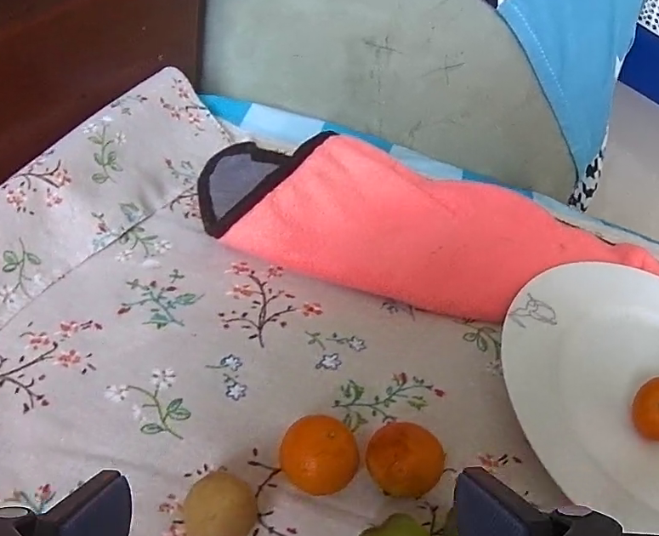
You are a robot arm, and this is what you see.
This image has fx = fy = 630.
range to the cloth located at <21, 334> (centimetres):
28
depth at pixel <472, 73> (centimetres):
44
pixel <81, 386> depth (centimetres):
26
